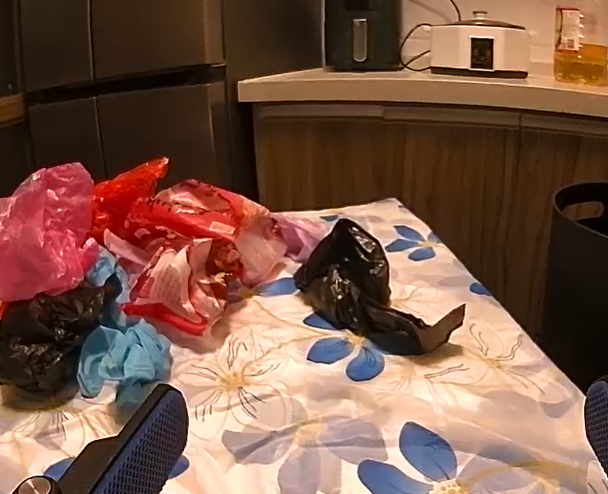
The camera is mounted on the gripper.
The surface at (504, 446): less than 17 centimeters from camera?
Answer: no
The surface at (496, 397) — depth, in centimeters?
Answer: 30.5 centimeters
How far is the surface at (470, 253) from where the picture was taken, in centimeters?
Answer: 105.5 centimeters
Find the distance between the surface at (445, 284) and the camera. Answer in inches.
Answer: 18.7 inches
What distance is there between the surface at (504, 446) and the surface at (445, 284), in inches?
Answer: 9.1 inches
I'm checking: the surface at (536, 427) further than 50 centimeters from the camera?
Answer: no
